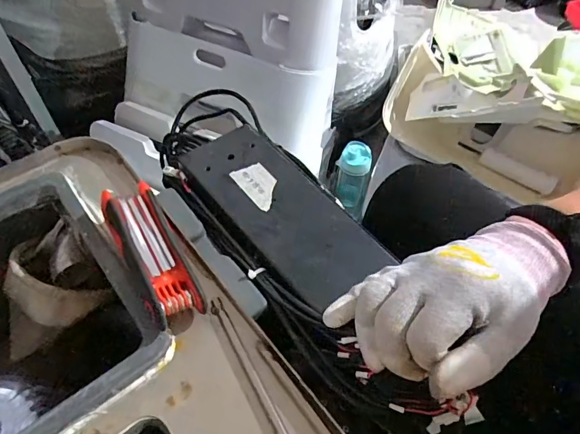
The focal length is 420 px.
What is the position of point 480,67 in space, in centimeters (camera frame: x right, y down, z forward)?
(42.3, -33.3, 93.9)

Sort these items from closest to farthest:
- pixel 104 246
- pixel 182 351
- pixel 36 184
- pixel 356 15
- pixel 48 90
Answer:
pixel 182 351 < pixel 104 246 < pixel 36 184 < pixel 356 15 < pixel 48 90

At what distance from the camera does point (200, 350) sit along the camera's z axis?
29.2cm

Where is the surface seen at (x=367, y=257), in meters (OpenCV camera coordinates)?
(0.061, 0.032, 0.337)

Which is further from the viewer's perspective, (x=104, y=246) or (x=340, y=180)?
(x=340, y=180)

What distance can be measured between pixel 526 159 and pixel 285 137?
54.3 centimetres

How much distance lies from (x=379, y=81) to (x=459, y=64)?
7.49 inches

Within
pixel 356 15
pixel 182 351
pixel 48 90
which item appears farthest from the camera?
pixel 48 90

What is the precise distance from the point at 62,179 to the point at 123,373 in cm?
18.1

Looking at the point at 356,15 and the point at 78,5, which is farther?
the point at 78,5

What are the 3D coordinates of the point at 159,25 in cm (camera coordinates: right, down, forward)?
(-26.7, -39.2, 86.8)

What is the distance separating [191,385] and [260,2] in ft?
2.137

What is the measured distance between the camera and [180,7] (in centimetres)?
80.6

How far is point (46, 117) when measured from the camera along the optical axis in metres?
1.000

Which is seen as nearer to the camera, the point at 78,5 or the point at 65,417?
the point at 65,417

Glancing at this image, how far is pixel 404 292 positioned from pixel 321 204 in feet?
0.429

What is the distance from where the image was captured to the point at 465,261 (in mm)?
251

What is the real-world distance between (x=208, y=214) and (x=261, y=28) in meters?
0.525

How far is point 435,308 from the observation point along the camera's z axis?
24.1 cm

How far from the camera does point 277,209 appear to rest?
357 mm

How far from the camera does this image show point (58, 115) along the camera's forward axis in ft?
3.872

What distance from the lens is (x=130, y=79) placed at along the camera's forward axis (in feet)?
3.032

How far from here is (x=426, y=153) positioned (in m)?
0.967
